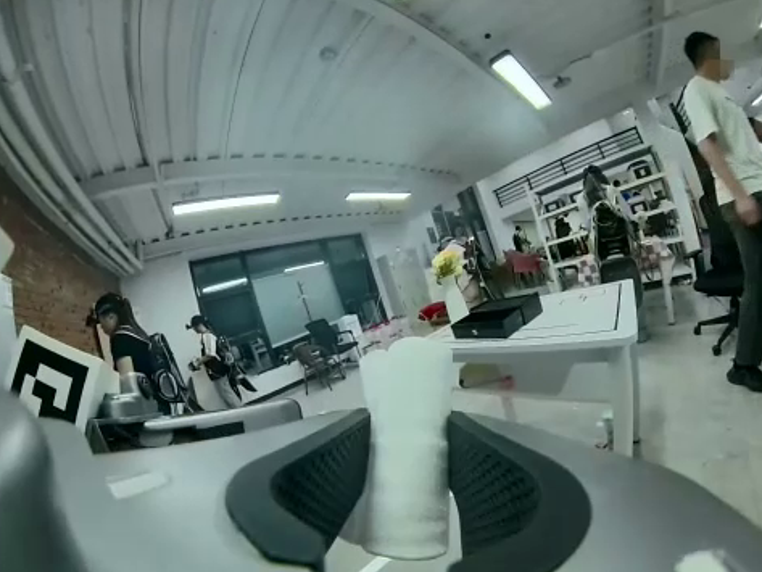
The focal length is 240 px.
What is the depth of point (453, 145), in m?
3.436
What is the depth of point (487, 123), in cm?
298.2
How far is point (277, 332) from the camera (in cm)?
406.8
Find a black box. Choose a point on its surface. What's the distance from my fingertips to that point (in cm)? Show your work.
Where the fingertips would meet: at (397, 410), depth: about 10.7 cm
Black box: at (495, 324), depth: about 74.2 cm
Ahead = object depth - fingertip depth = 74.2 - 10.7 = 63.5 cm
Right of the fingertips: about 26.9 cm
Down from the fingertips: about 3.7 cm
Distance = sqrt(ahead^2 + right^2 + down^2) = sqrt(63.5^2 + 26.9^2 + 3.7^2) = 69.1 cm
